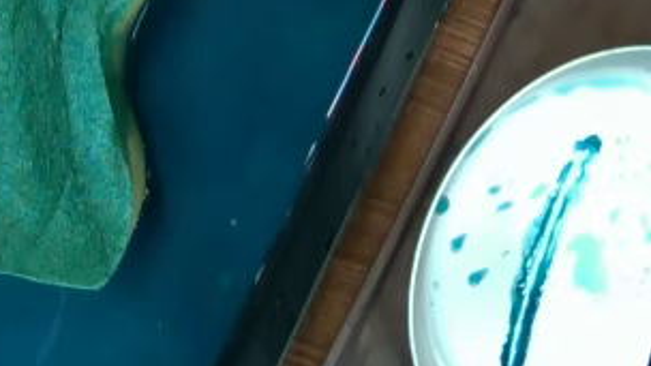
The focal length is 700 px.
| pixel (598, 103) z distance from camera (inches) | 10.8 |
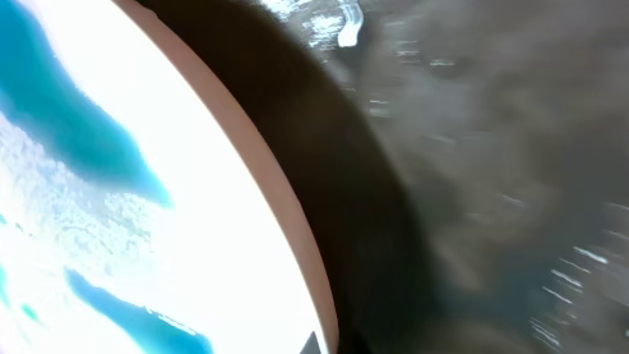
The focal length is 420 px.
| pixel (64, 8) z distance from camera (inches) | 3.9 |
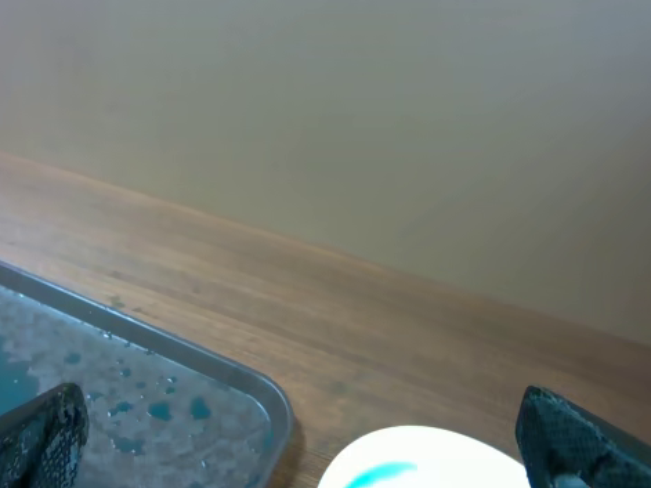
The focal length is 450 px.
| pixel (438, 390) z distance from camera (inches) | 16.5 |
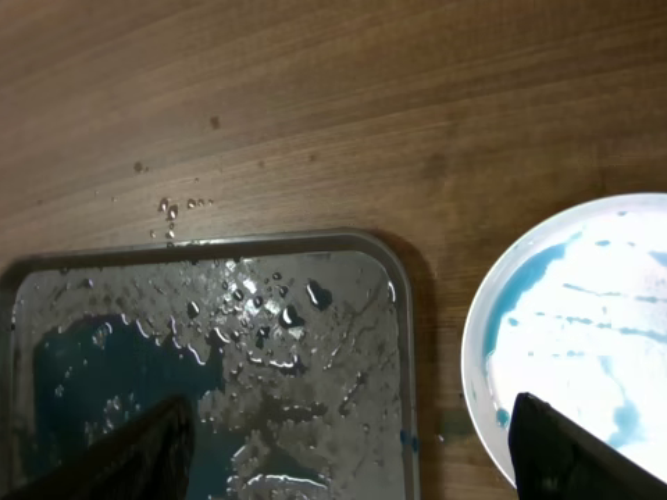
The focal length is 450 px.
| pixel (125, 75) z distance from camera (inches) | 16.3 |
